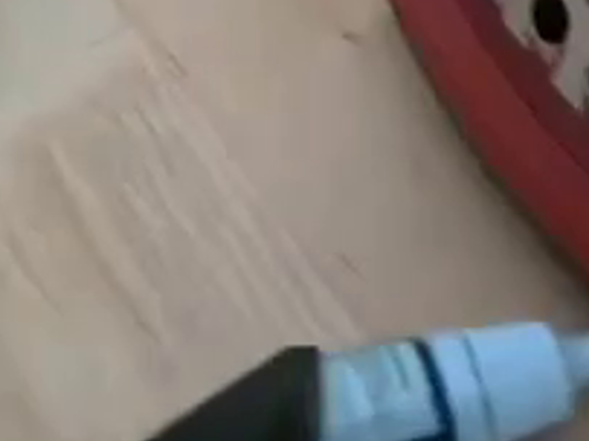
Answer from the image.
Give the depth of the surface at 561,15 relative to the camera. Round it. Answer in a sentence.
Measured from the camera, the surface at 561,15 is 12cm away.
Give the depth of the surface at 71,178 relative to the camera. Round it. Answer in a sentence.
Measured from the camera, the surface at 71,178 is 16cm away.
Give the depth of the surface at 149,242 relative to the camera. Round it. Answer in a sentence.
Measured from the camera, the surface at 149,242 is 16cm away.
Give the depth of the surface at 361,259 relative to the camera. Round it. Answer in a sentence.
Measured from the camera, the surface at 361,259 is 15cm away.
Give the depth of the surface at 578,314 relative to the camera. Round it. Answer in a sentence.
Measured from the camera, the surface at 578,314 is 14cm away.
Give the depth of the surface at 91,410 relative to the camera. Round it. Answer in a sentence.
Measured from the camera, the surface at 91,410 is 14cm away.
